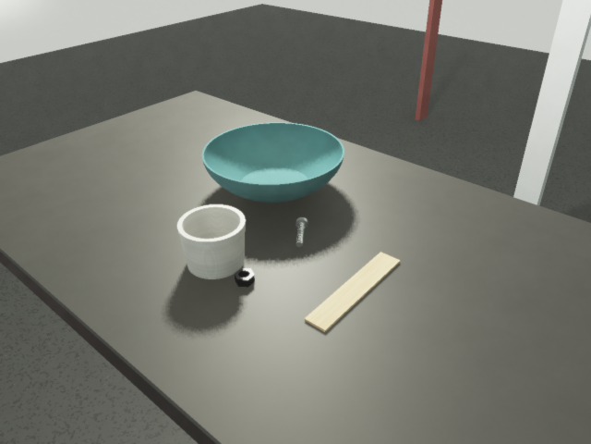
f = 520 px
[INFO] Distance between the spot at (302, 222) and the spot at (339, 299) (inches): 5.4 in
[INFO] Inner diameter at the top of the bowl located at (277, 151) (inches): 7.4 in
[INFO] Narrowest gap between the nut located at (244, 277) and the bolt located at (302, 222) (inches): 2.7 in
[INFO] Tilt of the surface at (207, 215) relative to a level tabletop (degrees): 86°
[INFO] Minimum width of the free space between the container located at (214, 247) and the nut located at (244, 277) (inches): 0.3 in
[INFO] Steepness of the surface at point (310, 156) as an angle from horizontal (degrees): 40°
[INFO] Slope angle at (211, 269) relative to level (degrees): 85°
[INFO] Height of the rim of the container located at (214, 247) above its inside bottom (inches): 2.0 in
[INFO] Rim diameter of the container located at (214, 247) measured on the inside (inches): 2.5 in
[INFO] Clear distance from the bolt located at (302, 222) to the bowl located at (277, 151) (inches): 1.1 in
